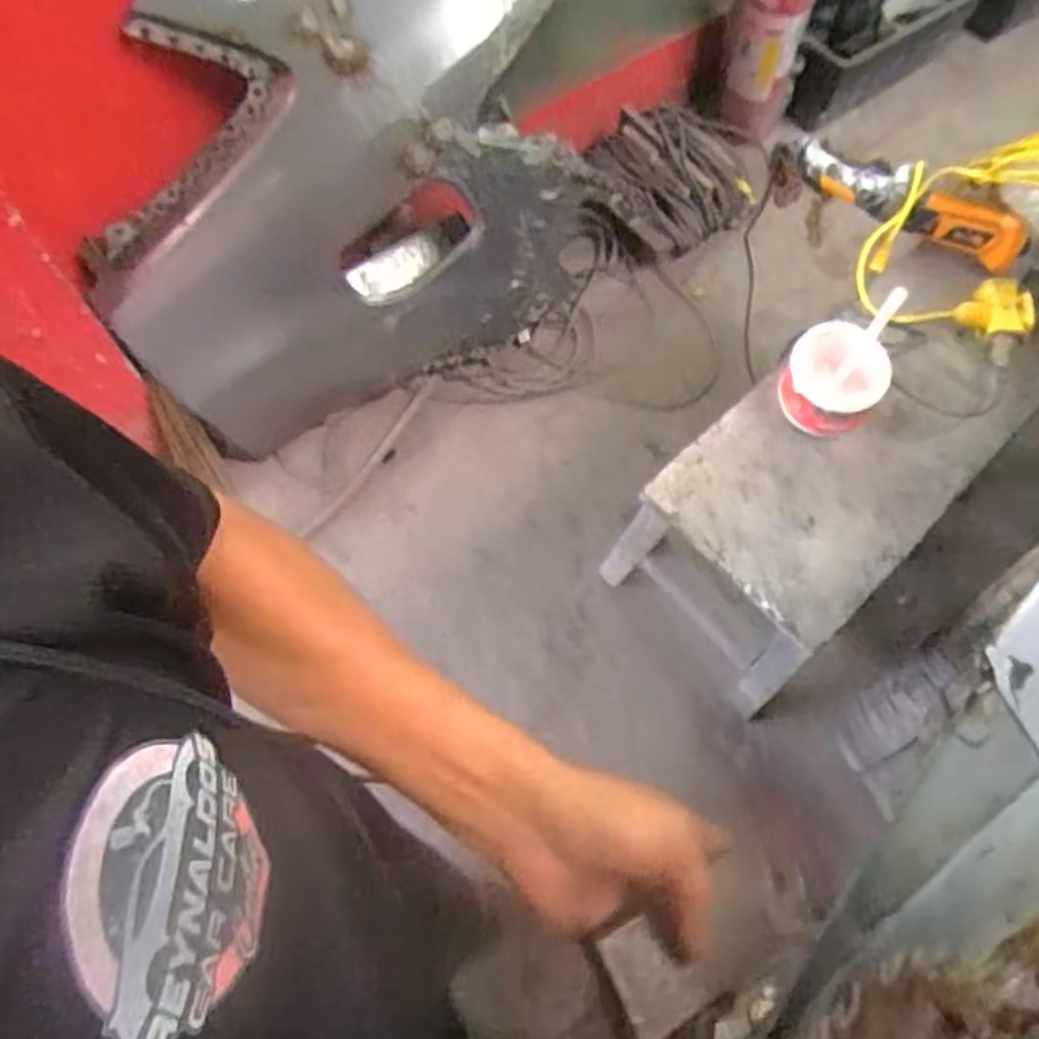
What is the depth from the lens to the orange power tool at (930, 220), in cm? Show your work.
Edges: (792, 146), (1025, 251)
Actual size across the view ≈ 33.3 cm
Apparent size = √((1025 − 792)² + (251 − 146)²) = 256 px
Focal length ≈ 830 px
Distance from the camera = focal length × actual size ÷ apparent size = 830 × 33.3 ÷ 256 = 108.0 cm
